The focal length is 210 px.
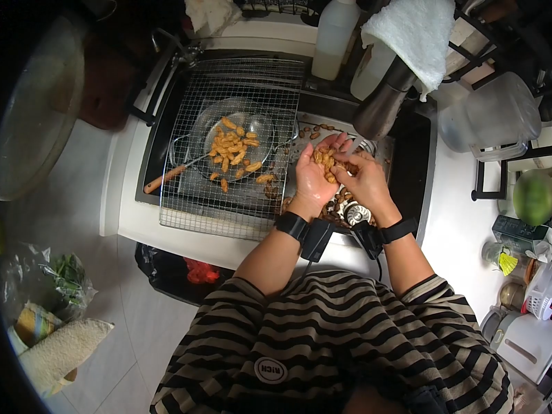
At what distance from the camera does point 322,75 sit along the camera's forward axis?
419 millimetres

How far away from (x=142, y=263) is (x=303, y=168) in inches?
23.79

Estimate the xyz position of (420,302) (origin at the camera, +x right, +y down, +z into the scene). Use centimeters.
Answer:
(21.6, 14.6, 24.3)

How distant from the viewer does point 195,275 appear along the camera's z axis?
0.61 meters

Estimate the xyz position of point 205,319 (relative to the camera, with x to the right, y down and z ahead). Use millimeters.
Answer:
(-94, 137, 230)

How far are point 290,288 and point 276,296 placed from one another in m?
0.06

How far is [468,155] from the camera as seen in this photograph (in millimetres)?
406

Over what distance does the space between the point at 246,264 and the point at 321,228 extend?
13.1 centimetres

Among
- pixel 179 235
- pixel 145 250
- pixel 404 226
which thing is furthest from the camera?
pixel 145 250

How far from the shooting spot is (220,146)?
43.1 cm

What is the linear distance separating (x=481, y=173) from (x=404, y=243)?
1.383ft

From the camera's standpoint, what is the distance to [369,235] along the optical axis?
330 mm

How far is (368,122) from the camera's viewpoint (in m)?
0.22

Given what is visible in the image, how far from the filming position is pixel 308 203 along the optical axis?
1.189 feet

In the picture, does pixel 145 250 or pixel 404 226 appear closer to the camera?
pixel 404 226

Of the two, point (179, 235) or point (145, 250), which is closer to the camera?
point (179, 235)

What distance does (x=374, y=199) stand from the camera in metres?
0.31

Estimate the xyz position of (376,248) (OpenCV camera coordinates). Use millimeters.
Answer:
(173, 71, 333)

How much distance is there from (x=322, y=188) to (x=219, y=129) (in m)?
0.27

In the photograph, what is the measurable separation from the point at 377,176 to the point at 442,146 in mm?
310

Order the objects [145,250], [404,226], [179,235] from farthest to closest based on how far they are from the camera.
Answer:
1. [145,250]
2. [179,235]
3. [404,226]

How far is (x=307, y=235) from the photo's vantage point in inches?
13.24
